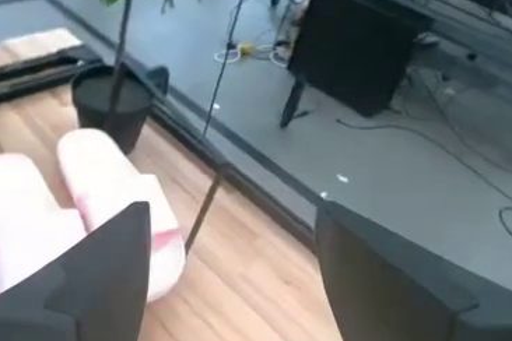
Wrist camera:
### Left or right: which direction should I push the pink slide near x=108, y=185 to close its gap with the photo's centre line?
Right

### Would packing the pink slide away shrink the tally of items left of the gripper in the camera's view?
Yes

